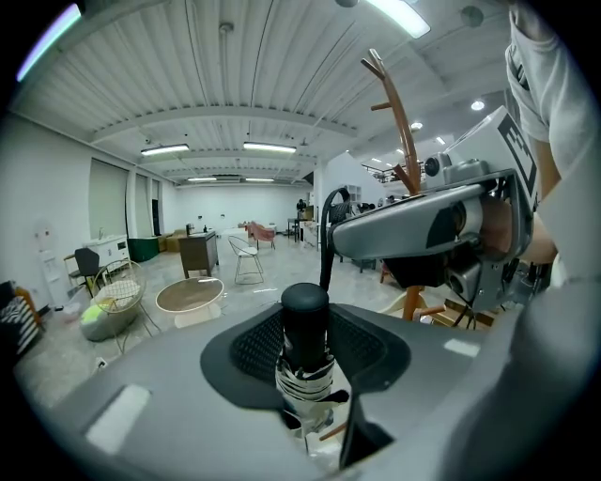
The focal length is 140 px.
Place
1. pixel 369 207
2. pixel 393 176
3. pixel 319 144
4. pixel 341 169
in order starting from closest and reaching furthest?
pixel 319 144
pixel 369 207
pixel 341 169
pixel 393 176

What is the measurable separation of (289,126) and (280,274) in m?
2.916

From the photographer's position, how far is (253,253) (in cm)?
207.8

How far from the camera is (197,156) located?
9.701ft

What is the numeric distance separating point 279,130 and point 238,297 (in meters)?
3.196

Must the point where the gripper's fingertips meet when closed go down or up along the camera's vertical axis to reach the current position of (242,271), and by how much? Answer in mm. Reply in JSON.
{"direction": "down", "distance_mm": 584}

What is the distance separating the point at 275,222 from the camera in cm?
539.3

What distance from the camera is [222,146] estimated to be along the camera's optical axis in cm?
293.8

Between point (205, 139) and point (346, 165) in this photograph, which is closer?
point (205, 139)

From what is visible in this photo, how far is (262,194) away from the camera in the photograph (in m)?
5.052

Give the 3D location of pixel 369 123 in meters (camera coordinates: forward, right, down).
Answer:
(2.118, 1.269, -2.177)

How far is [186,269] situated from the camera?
74.37 inches

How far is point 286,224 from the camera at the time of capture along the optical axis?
5.544 m

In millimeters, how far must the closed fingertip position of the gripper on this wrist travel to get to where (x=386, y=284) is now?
2335

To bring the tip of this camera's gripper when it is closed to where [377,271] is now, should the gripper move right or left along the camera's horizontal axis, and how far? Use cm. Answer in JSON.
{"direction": "right", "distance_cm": 136.6}

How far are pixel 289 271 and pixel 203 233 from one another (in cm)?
171.4

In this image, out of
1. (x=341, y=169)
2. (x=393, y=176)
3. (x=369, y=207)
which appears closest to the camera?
(x=369, y=207)

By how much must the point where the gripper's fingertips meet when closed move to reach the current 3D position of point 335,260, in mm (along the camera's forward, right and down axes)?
(2993, 729, 463)

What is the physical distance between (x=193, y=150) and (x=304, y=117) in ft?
9.900

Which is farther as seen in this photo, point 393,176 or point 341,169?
point 393,176

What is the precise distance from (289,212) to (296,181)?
1.271 meters

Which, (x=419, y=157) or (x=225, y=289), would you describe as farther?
(x=419, y=157)

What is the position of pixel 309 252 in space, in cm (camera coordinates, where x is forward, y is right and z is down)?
(387.2, 18.3, 40.1)

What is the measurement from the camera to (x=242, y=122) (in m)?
2.161

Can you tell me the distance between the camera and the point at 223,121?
2019 millimetres

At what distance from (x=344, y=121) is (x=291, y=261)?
3098 mm

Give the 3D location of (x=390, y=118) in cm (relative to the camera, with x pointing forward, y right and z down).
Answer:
(170.5, 144.3, -196.8)
